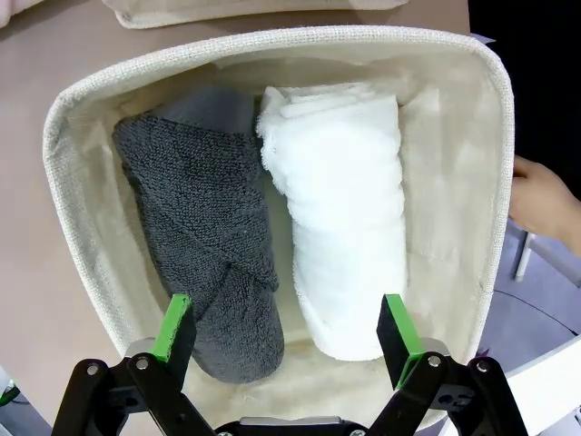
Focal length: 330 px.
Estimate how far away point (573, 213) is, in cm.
26.1
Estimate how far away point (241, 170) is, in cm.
17.2
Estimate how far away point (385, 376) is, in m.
0.265
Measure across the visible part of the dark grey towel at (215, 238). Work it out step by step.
Real size: about 7.2 cm
Endpoints: (153, 259), (267, 222)
Apparent size = sqrt((267 - 153)^2 + (259 - 222)^2) = 120 px
